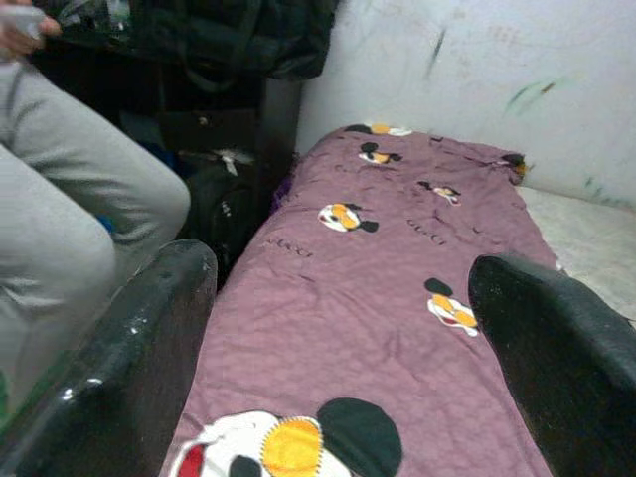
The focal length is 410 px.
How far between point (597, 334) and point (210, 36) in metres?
1.054

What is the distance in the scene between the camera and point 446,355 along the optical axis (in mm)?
583

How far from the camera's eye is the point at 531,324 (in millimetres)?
77

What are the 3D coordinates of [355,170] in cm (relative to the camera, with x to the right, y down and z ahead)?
(9.4, -17.8, 109.4)

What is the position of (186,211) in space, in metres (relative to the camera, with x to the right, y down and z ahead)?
(-0.284, -0.054, 0.860)

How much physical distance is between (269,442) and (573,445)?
420mm

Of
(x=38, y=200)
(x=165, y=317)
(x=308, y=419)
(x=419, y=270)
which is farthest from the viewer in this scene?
(x=419, y=270)

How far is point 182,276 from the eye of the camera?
8.0 centimetres

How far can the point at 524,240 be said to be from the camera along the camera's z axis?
0.921 meters

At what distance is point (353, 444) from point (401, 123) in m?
1.092

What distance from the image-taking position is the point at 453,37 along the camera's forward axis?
1.191m

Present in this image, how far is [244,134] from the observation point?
3.552 feet

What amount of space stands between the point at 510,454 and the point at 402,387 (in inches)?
5.42

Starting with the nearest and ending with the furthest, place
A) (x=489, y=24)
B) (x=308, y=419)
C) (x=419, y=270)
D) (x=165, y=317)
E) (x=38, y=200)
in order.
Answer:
(x=165, y=317)
(x=308, y=419)
(x=38, y=200)
(x=419, y=270)
(x=489, y=24)

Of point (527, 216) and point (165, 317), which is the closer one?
point (165, 317)

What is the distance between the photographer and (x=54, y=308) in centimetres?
60.1

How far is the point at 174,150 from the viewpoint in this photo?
1.121 metres

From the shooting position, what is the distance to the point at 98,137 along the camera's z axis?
0.744 meters

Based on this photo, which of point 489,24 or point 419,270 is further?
point 489,24

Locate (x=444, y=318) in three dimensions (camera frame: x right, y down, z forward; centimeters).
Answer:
(20.0, 13.2, 65.3)

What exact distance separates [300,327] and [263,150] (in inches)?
25.56

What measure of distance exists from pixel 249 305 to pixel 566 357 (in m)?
0.585

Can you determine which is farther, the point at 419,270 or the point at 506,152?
the point at 506,152
